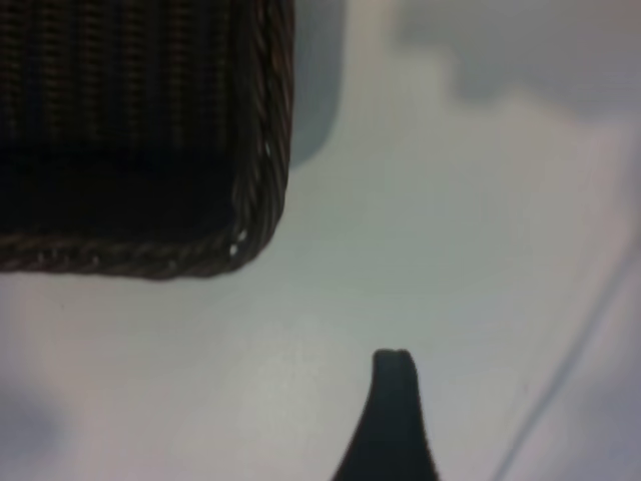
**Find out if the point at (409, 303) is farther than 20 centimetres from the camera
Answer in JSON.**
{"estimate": true}

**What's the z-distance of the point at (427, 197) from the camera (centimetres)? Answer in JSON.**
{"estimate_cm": 28.4}

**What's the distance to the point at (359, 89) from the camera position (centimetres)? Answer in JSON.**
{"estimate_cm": 27.8}

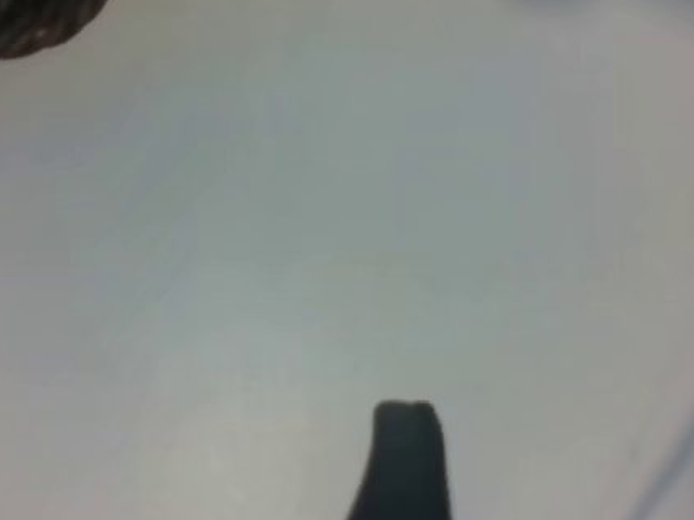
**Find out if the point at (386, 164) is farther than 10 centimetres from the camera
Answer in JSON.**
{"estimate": true}

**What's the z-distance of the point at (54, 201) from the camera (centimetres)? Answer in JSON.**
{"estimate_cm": 29.1}

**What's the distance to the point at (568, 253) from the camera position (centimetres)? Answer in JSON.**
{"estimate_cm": 29.2}

